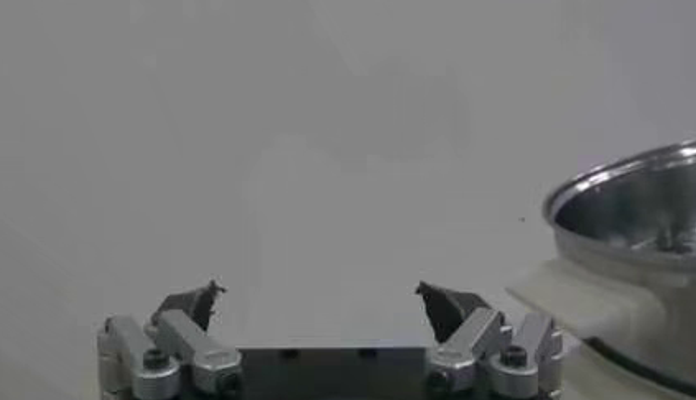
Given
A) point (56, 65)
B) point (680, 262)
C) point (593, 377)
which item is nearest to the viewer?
point (680, 262)

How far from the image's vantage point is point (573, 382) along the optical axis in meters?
0.36

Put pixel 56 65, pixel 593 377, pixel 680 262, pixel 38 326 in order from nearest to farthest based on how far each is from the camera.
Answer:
pixel 680 262
pixel 593 377
pixel 56 65
pixel 38 326

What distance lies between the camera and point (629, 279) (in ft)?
1.02

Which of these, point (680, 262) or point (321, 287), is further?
point (321, 287)

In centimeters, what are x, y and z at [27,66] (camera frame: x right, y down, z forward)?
(-35.4, -14.6, 55.4)

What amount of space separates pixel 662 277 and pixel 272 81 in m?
0.43

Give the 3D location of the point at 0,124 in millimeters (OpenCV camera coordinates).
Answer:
(-387, -84, 560)

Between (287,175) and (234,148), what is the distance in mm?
68

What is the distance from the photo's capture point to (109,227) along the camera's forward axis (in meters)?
0.60

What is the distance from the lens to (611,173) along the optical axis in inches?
18.27

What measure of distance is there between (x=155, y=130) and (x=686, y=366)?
0.51 metres

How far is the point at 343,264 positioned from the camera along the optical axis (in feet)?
2.17

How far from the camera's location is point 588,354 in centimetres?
36.8

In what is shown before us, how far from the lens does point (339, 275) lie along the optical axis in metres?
0.67

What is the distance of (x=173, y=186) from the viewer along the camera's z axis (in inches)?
23.92

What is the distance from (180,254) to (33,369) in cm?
22.6

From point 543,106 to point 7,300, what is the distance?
676mm

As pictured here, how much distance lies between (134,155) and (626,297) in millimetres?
494

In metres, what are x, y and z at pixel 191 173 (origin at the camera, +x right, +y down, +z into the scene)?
(-0.181, -0.030, 0.608)

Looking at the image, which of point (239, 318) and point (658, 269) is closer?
point (658, 269)

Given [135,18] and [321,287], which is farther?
[321,287]

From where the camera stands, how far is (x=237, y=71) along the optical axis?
0.60m
